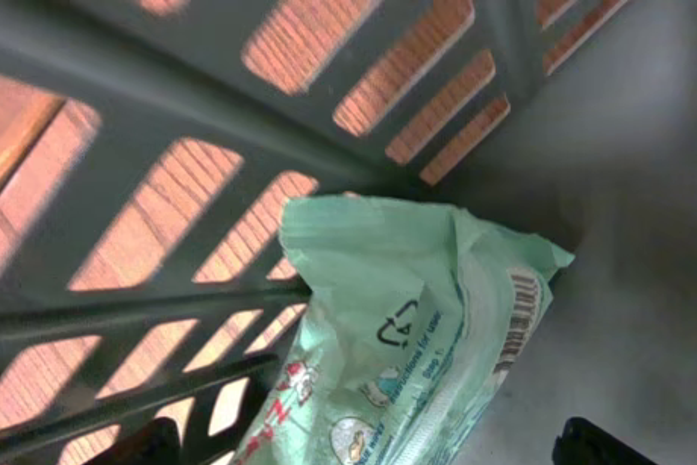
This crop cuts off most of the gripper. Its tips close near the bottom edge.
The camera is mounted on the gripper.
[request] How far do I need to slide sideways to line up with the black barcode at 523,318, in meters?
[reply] 0.038 meters to the right, roughly.
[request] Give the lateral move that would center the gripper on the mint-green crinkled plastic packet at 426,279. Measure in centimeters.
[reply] Just about 1.3 centimeters to the right.
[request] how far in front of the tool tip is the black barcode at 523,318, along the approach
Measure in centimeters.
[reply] Estimated 2.8 centimeters.
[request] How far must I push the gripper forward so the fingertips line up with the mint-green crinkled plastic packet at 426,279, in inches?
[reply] 0.5 inches in the pointing direction.
